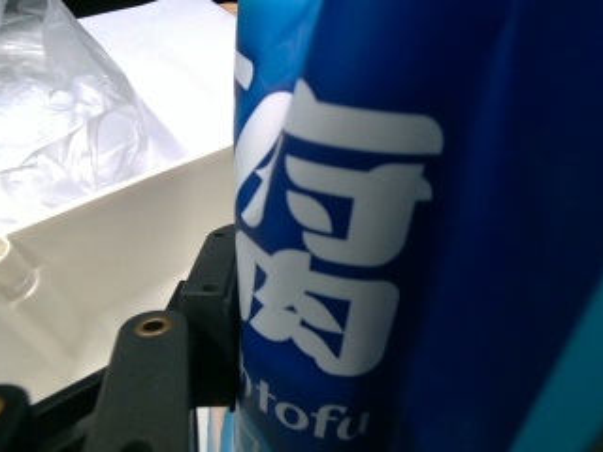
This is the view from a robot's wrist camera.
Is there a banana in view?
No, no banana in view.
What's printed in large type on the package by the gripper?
It has large white East Asian characters printed on it.
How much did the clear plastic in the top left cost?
I can't tell its price from the photo.
what depth is the blue pouch at pixel [455, 215] at
In metres, please. Roughly is fine.
0.05 m
